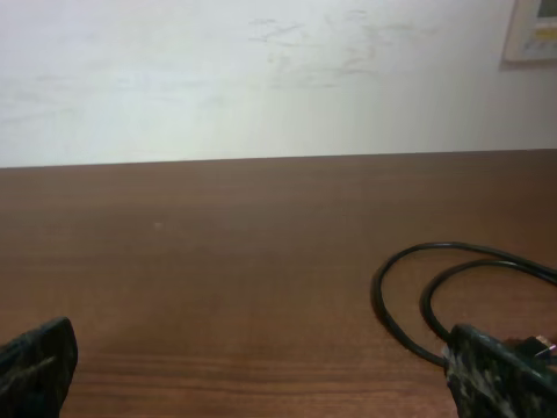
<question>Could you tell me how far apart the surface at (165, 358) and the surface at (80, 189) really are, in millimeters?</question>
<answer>360 mm</answer>
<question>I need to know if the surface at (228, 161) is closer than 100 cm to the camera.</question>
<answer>yes</answer>
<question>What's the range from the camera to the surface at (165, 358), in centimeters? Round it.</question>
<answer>29 cm</answer>
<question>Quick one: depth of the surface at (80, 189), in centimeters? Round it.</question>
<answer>55 cm</answer>
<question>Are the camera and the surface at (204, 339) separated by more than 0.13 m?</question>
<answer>yes</answer>
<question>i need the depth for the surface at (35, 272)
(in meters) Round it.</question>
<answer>0.39 m</answer>
